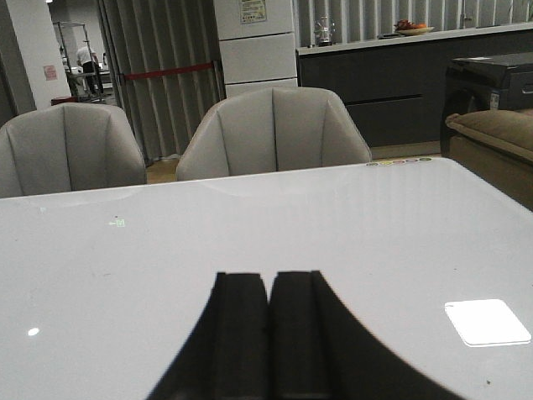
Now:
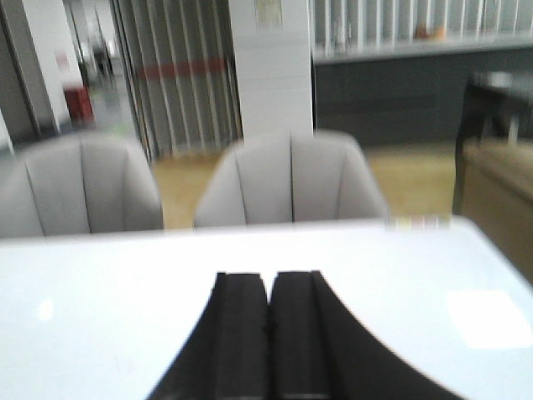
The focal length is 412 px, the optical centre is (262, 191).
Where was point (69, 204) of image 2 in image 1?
[51, 169]
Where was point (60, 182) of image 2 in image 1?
[41, 147]
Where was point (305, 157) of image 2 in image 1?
[288, 110]
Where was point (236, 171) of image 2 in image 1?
[218, 125]
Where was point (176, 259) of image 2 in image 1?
[158, 197]
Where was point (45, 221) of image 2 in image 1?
[27, 186]
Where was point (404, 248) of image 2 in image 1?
[385, 177]
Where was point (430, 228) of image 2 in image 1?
[411, 163]
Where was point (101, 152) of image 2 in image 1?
[83, 116]
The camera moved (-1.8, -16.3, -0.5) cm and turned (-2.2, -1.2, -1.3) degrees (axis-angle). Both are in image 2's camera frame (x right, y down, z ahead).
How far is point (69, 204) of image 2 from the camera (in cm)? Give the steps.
Same point in image 1: (51, 169)
Lens distortion: small
With the camera's turn undone = (51, 169) rotated by (2.2, 1.2, 1.3) degrees = (62, 149)
Disparity in y = 149 - 204 = -55 px
Pixels from centre = 149 - 191 = -42 px
Depth = (focal length * move down - pixels from centre * move ahead) / disparity = (412 * (-16.3) - (-42) * (-0.5)) / (-55) = (-6715.6 - 21) / (-55) = -6736.6 / (-55) = 122.5 cm
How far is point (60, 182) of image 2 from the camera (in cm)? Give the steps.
Same point in image 1: (41, 147)
Lens distortion: small
With the camera's turn undone = (41, 147) rotated by (2.2, 1.2, 1.3) degrees = (52, 127)
Disparity in y = 127 - 182 = -55 px
Pixels from centre = 127 - 191 = -64 px
Depth = (focal length * move down - pixels from centre * move ahead) / disparity = (412 * (-16.3) - (-64) * (-0.5)) / (-55) = (-6715.6 - 32) / (-55) = -6747.6 / (-55) = 122.7 cm
